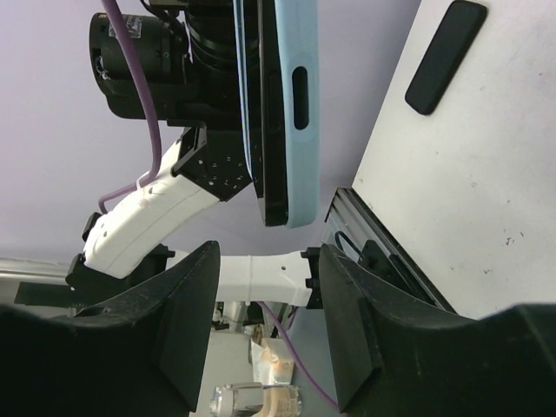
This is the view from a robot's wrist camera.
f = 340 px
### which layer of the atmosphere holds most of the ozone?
the stratosphere

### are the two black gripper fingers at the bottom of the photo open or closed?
open

### how far pixel 211,144 from the phone case at 301,129
about 18.4 cm

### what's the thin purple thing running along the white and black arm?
a cable

### Need depth of the phone case at 301,129 from the camera.
about 10.3 cm

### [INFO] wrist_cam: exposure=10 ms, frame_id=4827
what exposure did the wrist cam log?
The wrist cam logged an exposure of 10 ms.

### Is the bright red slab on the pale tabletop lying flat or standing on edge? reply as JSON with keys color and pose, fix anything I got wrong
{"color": "black", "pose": "lying flat"}

